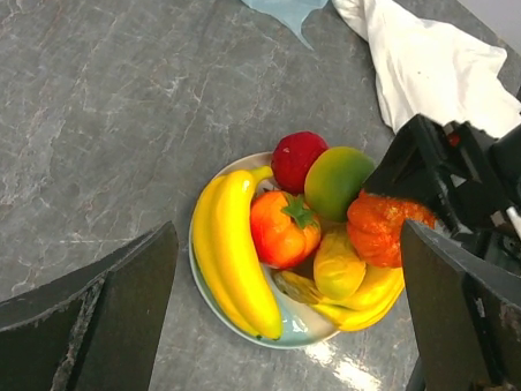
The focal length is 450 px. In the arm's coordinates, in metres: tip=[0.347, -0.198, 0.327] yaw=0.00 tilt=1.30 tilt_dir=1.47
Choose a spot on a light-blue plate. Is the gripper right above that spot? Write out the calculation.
Light-blue plate: at (303, 336)
Spot straight below the gripper: (179, 319)
Offset right in the picture ≈ 0.125 m
Offset up in the picture ≈ -0.013 m
Picture right, in the arm's axes = (cos(yaw), sin(yaw)) = (cos(0.00), sin(0.00)) = (1.000, 0.000)
Picture up, in the arm's axes = (-sin(yaw), cos(yaw)) = (0.000, 1.000)
Move = offset right * picture right + offset up * picture up = 0.125 * (1.000, 0.000) + (-0.013) * (0.000, 1.000) = (0.125, -0.013) m
Target = tip + move = (0.347, -0.198) + (0.125, -0.013) = (0.472, -0.211) m
Length of the move = sqrt(0.125^2 + (-0.013)^2) = 0.126 m
Lined up (within 0.02 m)? 0.126 >= 0.02, so no
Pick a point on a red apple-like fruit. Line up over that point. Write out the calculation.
Red apple-like fruit: at (297, 157)
Spot straight below the gripper: (179, 319)
Offset right in the picture ≈ 0.095 m
Offset up in the picture ≈ 0.152 m
Picture right, in the arm's axes = (cos(yaw), sin(yaw)) = (cos(0.00), sin(0.00)) = (1.000, 0.000)
Picture up, in the arm's axes = (-sin(yaw), cos(yaw)) = (0.000, 1.000)
Move = offset right * picture right + offset up * picture up = 0.095 * (1.000, 0.000) + 0.152 * (0.000, 1.000) = (0.095, 0.152) m
Target = tip + move = (0.347, -0.198) + (0.095, 0.152) = (0.442, -0.046) m
Length of the move = sqrt(0.095^2 + 0.152^2) = 0.179 m
Already lined up (within 0.02 m)? 0.179 >= 0.02, so no
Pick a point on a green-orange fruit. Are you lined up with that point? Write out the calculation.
Green-orange fruit: at (338, 180)
Spot straight below the gripper: (179, 319)
Offset right in the picture ≈ 0.122 m
Offset up in the picture ≈ 0.117 m
Picture right, in the arm's axes = (cos(yaw), sin(yaw)) = (cos(0.00), sin(0.00)) = (1.000, 0.000)
Picture up, in the arm's axes = (-sin(yaw), cos(yaw)) = (0.000, 1.000)
Move = offset right * picture right + offset up * picture up = 0.122 * (1.000, 0.000) + 0.117 * (0.000, 1.000) = (0.122, 0.117) m
Target = tip + move = (0.347, -0.198) + (0.122, 0.117) = (0.469, -0.081) m
Length of the move = sqrt(0.122^2 + 0.117^2) = 0.169 m
Lined up (within 0.02 m)? 0.169 >= 0.02, so no
